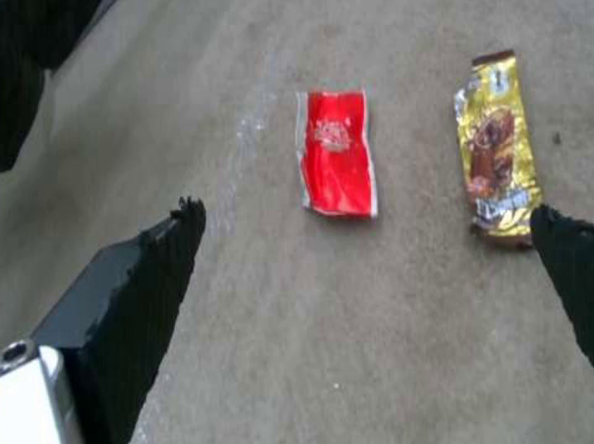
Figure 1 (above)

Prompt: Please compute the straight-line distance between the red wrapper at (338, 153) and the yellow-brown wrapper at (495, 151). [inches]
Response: roughly 6.8 inches

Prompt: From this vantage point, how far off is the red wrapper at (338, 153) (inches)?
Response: roughly 18.2 inches

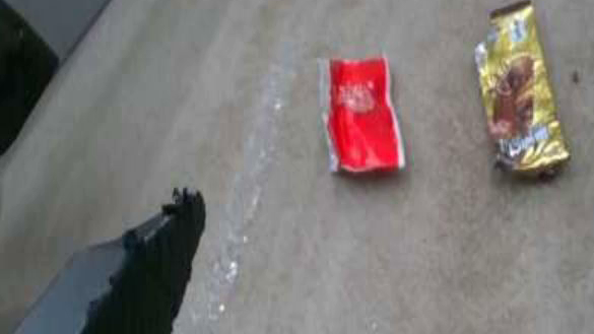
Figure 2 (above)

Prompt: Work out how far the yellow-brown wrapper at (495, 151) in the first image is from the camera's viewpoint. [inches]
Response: roughly 17.5 inches

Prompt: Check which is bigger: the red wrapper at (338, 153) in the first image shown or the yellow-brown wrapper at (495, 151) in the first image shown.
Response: the yellow-brown wrapper

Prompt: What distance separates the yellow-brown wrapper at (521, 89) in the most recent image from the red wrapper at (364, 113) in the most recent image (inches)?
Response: roughly 7.0 inches

